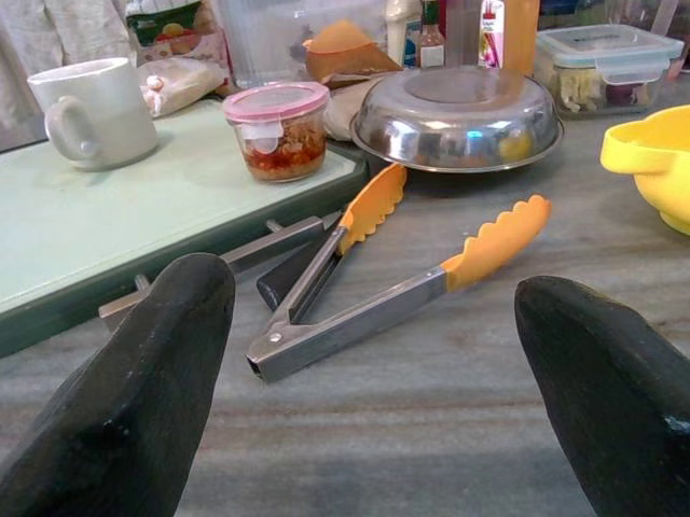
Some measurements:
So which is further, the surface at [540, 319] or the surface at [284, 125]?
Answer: The surface at [284, 125].
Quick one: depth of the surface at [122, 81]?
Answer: 15.2 in.
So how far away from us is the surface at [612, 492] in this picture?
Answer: 2.7 in.
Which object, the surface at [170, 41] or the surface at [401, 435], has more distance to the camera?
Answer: The surface at [170, 41].
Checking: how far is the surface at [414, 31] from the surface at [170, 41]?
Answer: 13.0 in.
